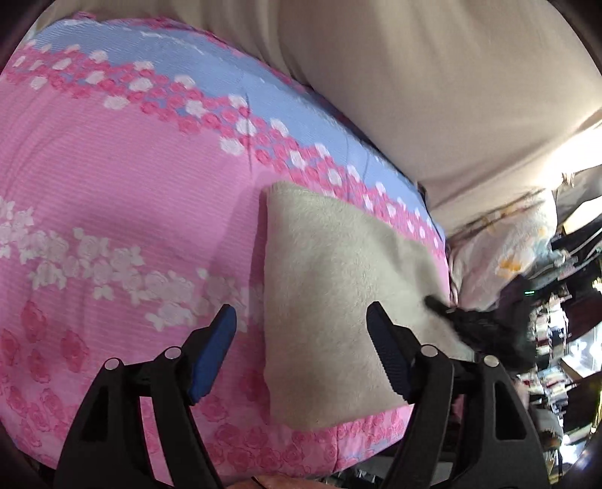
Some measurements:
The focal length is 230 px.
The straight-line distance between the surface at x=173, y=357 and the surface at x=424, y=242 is 69 centimetres.
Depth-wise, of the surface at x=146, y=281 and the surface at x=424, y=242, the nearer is the surface at x=146, y=281.
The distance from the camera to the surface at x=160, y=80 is 23 centimetres.
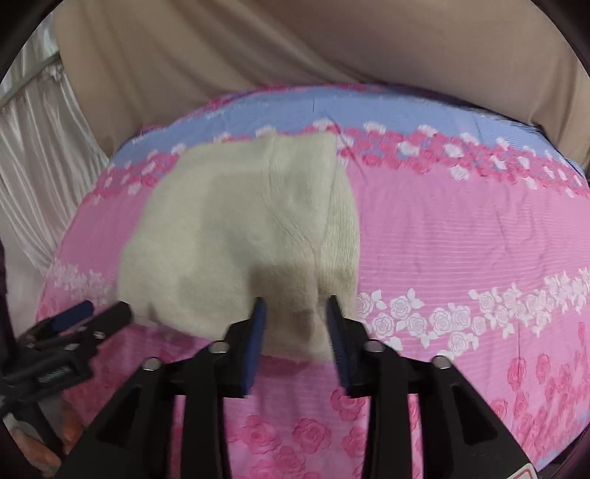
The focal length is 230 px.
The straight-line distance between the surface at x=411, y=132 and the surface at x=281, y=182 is 27 centimetres.
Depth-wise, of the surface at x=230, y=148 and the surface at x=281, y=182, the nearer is the surface at x=281, y=182.
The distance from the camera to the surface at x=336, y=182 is 20 centimetres.
